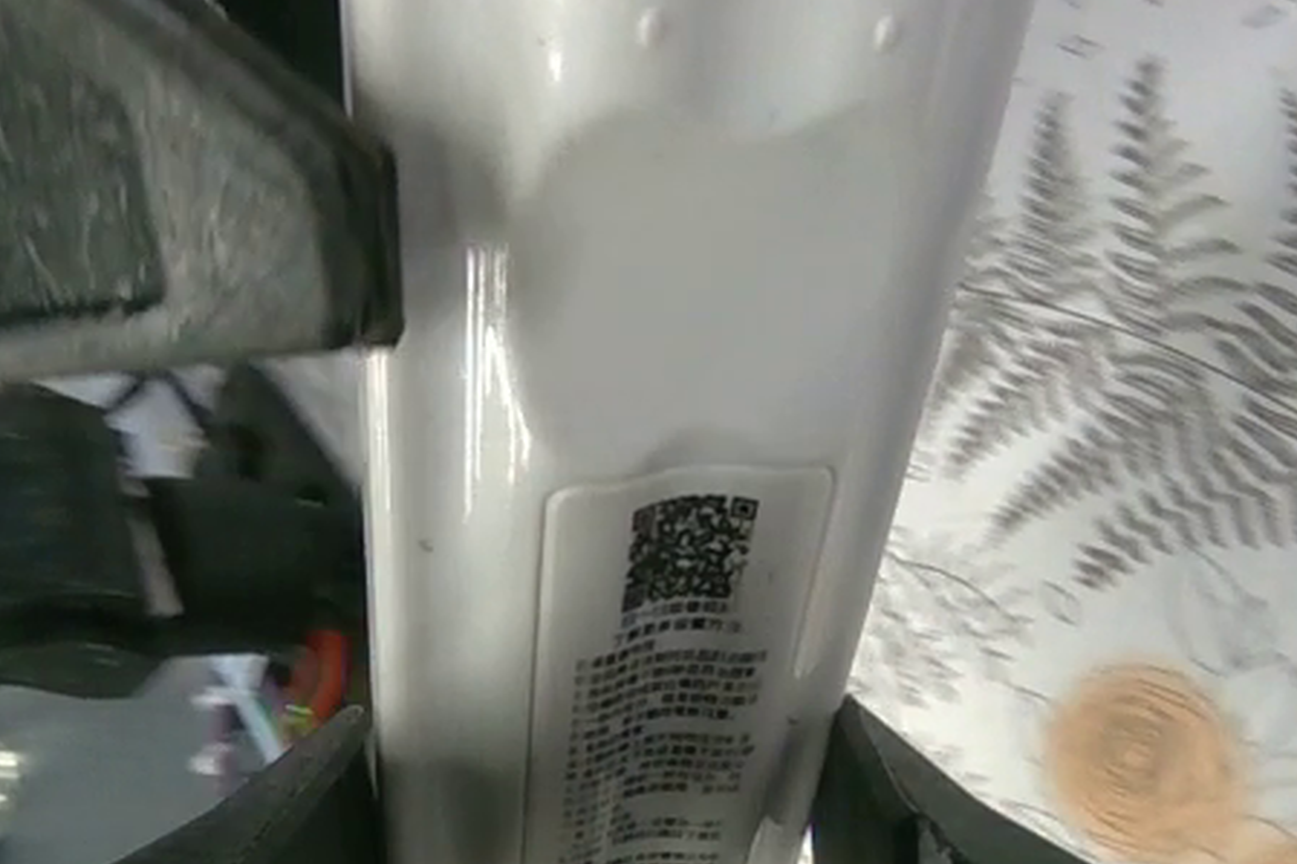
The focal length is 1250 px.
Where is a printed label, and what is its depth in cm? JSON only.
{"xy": [674, 550], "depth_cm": 10.2}
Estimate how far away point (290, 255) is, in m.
0.077
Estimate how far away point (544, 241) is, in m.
0.083
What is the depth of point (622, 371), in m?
0.090
